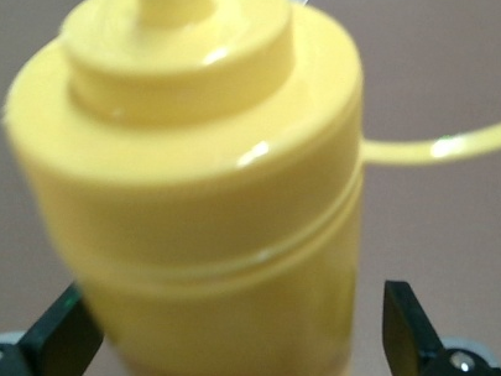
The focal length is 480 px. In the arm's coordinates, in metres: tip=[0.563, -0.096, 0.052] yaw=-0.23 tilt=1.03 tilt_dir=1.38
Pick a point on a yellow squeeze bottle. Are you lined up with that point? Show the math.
Yellow squeeze bottle: pixel (183, 128)
Where the gripper would land if it went straight down: (263, 369)
Gap right in the picture ≈ 0.001 m
Gap up in the picture ≈ -0.033 m (as if seen from straight overhead; perspective puts the point's pixel above the landing spot)
Picture right, in the arm's axes = (cos(yaw), sin(yaw)) = (cos(-0.23), sin(-0.23)) = (0.974, -0.228)
Picture up, in the arm's axes = (-sin(yaw), cos(yaw)) = (0.228, 0.974)
Move = gap right × picture right + gap up × picture up = 0.001 × (0.974, -0.228) + (-0.033) × (0.228, 0.974) = (-0.007, -0.032) m
New position = tip + move = (0.563, -0.096) + (-0.007, -0.032) = (0.556, -0.128) m
Distance to move = √((-0.007)² + (-0.032)²) = 0.033 m
Lined up (within 0.02 m)? 0.033 ≥ 0.02, so no
